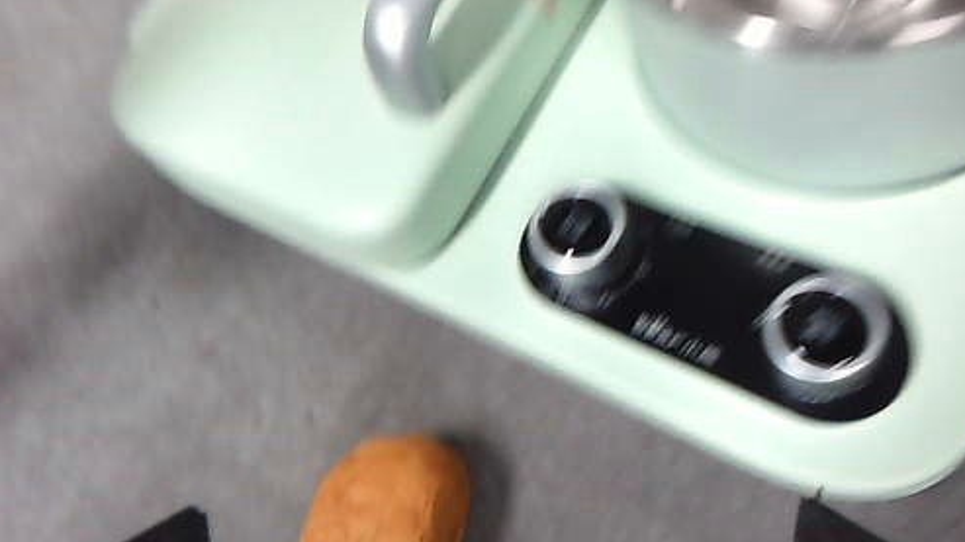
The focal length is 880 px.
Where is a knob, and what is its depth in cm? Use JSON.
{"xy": [827, 325], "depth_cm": 26.1}
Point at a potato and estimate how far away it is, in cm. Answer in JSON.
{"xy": [382, 529], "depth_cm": 31.1}
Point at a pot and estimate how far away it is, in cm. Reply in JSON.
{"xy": [883, 79], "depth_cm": 23.1}
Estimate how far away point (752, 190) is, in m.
0.304
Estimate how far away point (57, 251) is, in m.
0.470
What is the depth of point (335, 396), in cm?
38.8
